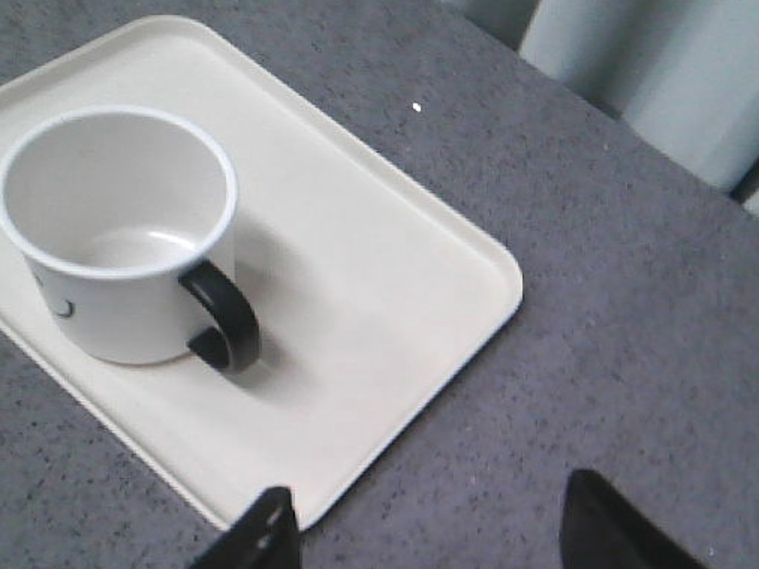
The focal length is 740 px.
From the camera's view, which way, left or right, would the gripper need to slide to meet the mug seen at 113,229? left
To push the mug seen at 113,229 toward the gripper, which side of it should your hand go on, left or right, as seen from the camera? left
